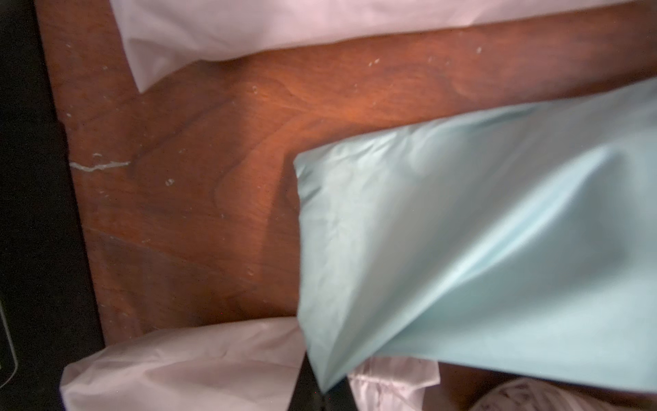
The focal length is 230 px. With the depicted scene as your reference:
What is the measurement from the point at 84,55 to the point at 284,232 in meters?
0.13

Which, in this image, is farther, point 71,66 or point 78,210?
point 78,210

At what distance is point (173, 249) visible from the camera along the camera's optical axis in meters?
0.14

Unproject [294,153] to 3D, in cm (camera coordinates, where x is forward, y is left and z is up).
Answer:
(10.2, 1.3, 2.4)

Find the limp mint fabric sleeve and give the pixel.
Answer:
(462,241)

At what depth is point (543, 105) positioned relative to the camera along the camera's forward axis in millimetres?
74

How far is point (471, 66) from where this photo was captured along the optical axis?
7.7 cm

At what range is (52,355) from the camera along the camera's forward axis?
140 mm

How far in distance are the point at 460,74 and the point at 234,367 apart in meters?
0.15

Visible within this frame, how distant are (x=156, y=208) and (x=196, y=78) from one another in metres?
0.07

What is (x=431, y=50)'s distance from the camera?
7.8 centimetres

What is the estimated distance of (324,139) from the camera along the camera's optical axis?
97 millimetres

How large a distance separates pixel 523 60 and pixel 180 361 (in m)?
0.19

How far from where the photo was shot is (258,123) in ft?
0.33

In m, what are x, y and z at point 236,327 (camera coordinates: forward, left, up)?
(0.128, 0.049, -0.060)

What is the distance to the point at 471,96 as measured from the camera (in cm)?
7.9

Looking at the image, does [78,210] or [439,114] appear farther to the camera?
[78,210]

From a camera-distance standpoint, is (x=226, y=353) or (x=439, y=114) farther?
(x=226, y=353)
